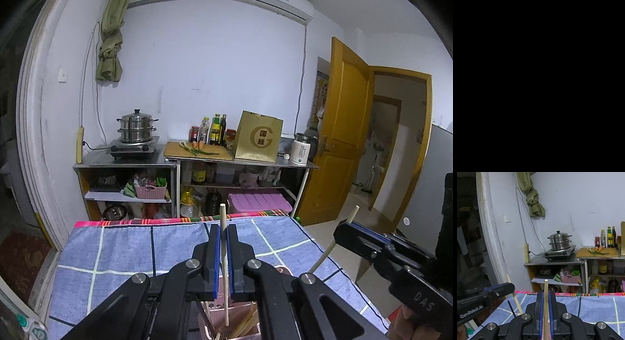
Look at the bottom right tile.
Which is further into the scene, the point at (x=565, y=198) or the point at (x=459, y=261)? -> the point at (x=459, y=261)
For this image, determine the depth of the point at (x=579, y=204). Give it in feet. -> 4.3ft
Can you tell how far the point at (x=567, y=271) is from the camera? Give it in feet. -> 4.0ft
